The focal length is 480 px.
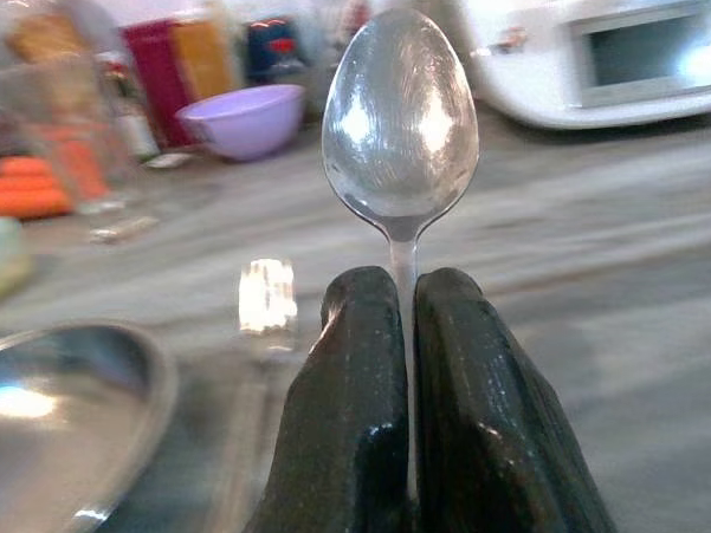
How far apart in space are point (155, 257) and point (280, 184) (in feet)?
0.47

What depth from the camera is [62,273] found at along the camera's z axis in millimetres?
378

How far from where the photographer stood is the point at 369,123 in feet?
0.40

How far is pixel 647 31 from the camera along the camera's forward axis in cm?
39.7

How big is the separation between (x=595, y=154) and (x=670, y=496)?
30.8 centimetres

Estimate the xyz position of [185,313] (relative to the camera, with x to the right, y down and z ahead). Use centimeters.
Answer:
(-10.2, 2.8, 28.8)

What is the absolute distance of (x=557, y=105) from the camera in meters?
0.40

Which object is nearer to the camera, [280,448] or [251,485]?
[280,448]

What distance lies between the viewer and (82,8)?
64.2 centimetres

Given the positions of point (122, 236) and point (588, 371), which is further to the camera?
point (122, 236)

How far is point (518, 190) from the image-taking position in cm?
35.7

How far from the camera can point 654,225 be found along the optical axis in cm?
28.2

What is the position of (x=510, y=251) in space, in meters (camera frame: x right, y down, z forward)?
(0.092, -0.009, 0.286)

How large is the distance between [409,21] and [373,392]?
4.16 inches

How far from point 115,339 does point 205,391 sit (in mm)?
50

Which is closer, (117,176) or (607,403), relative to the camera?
(607,403)

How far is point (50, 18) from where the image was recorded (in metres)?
0.59
